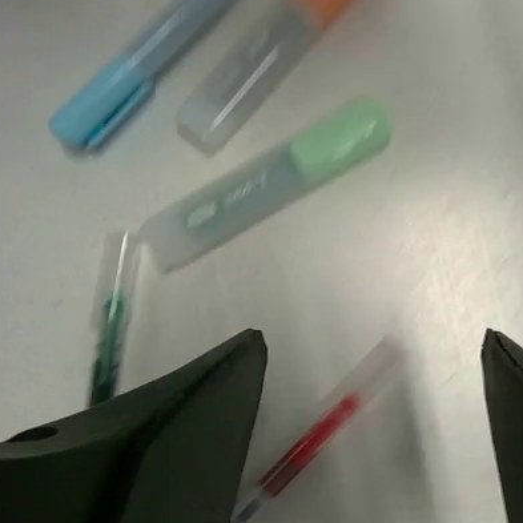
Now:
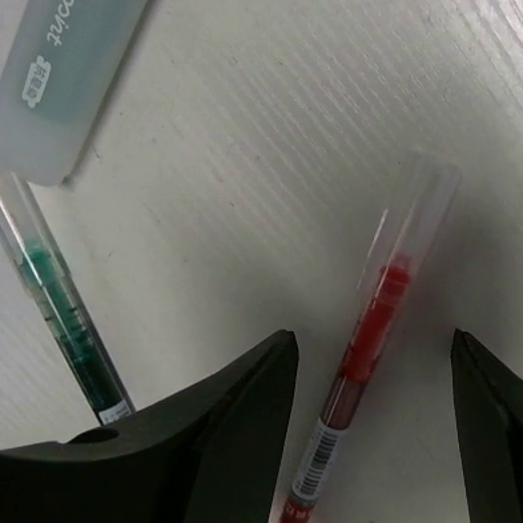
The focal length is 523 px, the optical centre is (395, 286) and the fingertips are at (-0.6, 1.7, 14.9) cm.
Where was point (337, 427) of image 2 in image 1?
[269, 492]
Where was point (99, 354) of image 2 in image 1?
[114, 384]
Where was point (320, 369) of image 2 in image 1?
[272, 449]
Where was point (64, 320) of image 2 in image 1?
[108, 351]
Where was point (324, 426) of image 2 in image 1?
[257, 492]
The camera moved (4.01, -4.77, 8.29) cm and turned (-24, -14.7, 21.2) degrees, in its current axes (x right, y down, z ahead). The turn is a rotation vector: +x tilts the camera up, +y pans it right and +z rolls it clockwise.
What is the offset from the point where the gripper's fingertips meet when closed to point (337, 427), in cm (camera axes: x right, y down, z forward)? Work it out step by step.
Match in image 1: (269, 492)
Lens distortion: small
With the camera's turn undone = (269, 492) rotated by (24, 14.7, -21.2) degrees = (445, 270)
Shift in y = 270 - 427 = -157 px
Pixels from centre = 270 - 286 = -16 px
Depth = (focal length × move down - pixels from centre × move ahead) / shift = (523 × (-4.77) - (-16) × 8.29) / (-157) = (-2494.71 - (-132.64)) / (-157) = -2362.07 / (-157) = 15.0 cm
Right of the camera = (x - centre x) × depth / focal length = (337 - 395) × 15.0 / 523 = -1.7 cm
Down from the camera = (y - centre y) × depth / focal length = (427 - 286) × 15.0 / 523 = 4.0 cm
From the fingertips = (right, down, depth) - fingertips = (-1.7, 4.0, 15.0) - (-0.6, 1.7, 14.9) = (-1.1, 2.3, 0.1) cm
Between the fingers? maybe
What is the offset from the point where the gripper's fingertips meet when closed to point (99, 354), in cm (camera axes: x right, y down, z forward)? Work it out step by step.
Match in image 1: (114, 384)
Lens distortion: small
With the camera's turn undone = (114, 384) rotated by (24, 14.7, -21.2) degrees = (281, 229)
Shift in x = 281 - 99 = 182 px
Pixels from centre = 281 - 395 = -114 px
Depth = (focal length × move right - pixels from centre × move ahead) / shift = (523 × 4.01 - (-114) × 8.29) / 182 = (2097.23 - (-945.06)) / 182 = 3042.29 / 182 = 16.7 cm
Right of the camera ≈ -9.6 cm
Down from the camera ≈ 2.2 cm
From the fingertips = (right, down, depth) - fingertips = (-9.6, 2.2, 16.7) - (-0.6, 1.7, 14.9) = (-9.0, 0.5, 1.8) cm
Between the fingers? no
